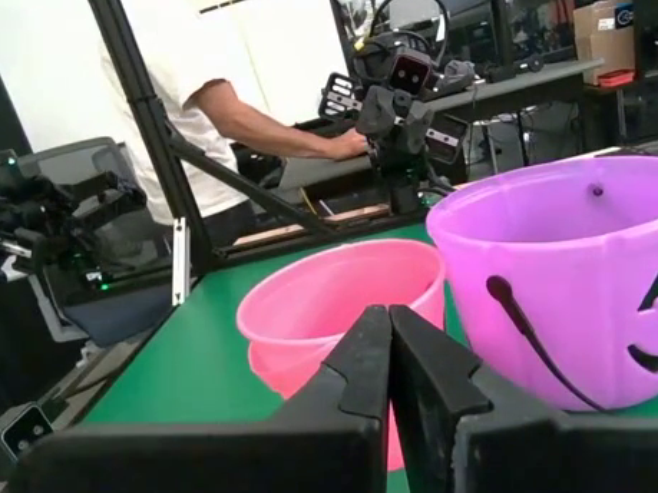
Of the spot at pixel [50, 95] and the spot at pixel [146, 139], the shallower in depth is the spot at pixel [146, 139].
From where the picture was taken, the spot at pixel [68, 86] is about 2.5 metres away.
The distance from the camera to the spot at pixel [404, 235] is 0.7 metres.
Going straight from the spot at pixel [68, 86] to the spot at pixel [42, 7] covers 0.4 metres.
